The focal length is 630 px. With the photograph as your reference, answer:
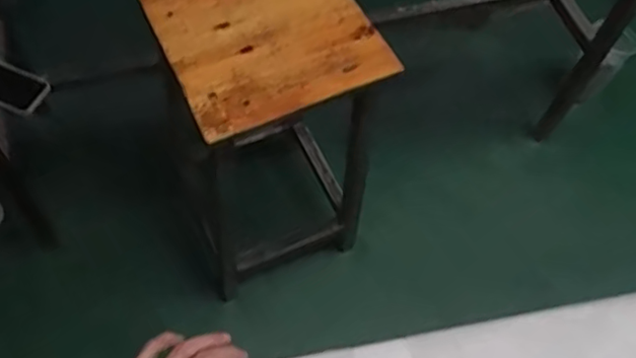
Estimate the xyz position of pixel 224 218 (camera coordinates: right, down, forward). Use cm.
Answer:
(-20.4, 8.6, 136.5)

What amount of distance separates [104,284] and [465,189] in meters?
0.954

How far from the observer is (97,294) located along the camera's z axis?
1.421 metres

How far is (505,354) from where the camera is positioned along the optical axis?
522 mm

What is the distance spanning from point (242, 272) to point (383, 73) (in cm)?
58.8

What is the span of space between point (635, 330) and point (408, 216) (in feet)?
3.991

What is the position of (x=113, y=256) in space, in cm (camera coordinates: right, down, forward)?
(-47.6, 17.9, 144.0)

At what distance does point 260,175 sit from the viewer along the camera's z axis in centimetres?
136.2

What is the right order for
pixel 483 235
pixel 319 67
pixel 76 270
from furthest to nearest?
pixel 483 235 > pixel 76 270 > pixel 319 67

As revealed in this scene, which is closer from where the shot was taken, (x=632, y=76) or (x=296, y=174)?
(x=296, y=174)

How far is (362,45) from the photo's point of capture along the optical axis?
900 millimetres

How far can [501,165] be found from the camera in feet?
5.501

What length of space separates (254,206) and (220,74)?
21.06 inches

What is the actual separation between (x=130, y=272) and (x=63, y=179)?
264 millimetres

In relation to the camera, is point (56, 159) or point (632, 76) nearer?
point (56, 159)

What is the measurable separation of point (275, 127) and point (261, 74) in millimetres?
517

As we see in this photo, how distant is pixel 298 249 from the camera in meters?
1.283

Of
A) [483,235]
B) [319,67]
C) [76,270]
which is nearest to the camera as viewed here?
[319,67]

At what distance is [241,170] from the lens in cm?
137.5

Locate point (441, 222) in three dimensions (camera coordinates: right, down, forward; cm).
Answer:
(33.7, 11.9, 174.6)

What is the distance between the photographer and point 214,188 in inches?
54.58

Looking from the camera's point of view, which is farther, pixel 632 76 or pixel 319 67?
pixel 632 76

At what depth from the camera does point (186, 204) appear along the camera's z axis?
1.424 metres
